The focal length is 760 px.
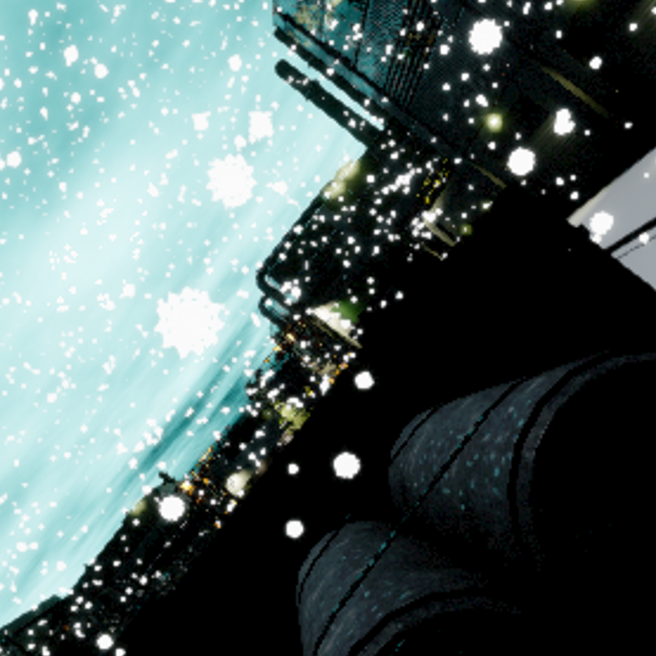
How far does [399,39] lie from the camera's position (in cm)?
2935

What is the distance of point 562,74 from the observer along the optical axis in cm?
2496

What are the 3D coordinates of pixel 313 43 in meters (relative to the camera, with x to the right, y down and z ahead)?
(-0.66, -11.71, 33.44)

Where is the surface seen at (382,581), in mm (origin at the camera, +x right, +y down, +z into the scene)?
(183, 862, 2485)

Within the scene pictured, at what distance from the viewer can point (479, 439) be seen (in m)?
2.59

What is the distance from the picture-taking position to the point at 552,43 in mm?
24132

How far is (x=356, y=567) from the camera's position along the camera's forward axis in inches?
115

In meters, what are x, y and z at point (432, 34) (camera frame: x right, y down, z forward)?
(3.56, -9.97, 27.77)

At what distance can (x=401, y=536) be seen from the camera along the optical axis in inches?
137

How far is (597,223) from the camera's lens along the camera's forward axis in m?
6.19

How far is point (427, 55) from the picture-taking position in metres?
29.0

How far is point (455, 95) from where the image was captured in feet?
98.1
